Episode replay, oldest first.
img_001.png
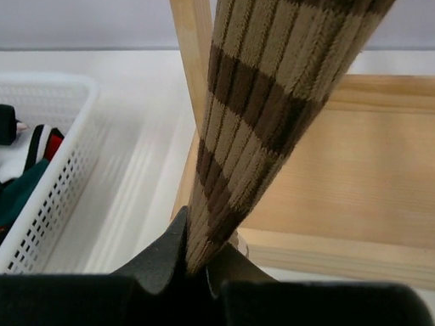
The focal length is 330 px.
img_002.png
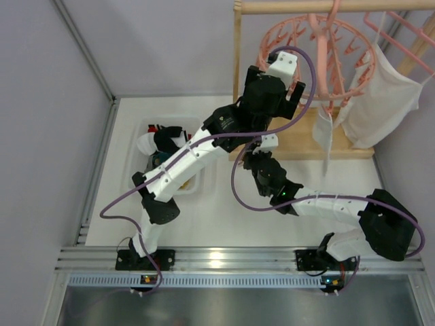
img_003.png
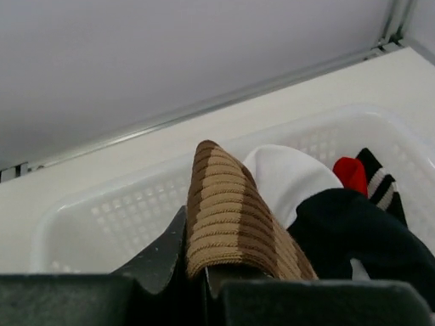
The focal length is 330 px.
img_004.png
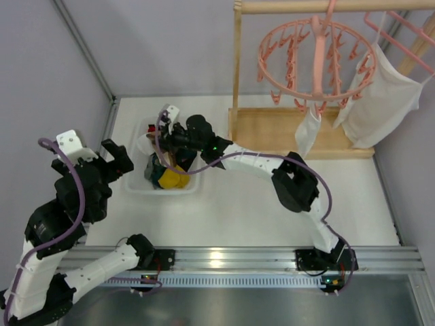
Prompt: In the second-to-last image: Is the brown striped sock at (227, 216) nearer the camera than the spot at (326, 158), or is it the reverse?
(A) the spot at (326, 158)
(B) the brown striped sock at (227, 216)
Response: B

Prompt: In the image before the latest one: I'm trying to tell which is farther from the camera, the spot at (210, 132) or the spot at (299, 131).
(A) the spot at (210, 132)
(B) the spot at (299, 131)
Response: A

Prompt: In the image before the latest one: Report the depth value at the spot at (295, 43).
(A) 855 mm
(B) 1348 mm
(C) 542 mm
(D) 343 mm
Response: C

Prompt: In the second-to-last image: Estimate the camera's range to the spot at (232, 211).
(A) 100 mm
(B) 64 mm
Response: A

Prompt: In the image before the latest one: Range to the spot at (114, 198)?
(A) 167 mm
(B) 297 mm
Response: B

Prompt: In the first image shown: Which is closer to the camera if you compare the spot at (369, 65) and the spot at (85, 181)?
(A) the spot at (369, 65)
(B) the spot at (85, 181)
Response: B

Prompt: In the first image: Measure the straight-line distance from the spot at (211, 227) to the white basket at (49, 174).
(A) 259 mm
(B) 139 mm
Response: A

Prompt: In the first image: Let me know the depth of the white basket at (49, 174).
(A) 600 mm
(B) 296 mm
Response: B

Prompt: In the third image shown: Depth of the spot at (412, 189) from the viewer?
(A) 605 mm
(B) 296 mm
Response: B

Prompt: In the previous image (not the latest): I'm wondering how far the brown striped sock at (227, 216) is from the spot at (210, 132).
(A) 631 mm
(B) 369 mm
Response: B

